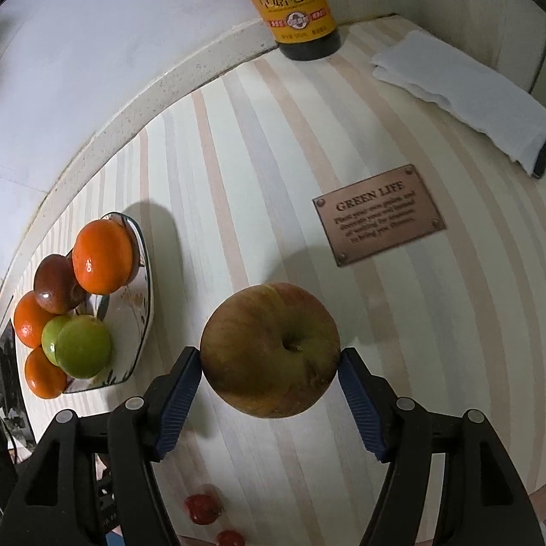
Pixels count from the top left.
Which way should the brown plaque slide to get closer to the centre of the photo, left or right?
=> left
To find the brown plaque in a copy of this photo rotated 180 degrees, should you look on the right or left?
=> left
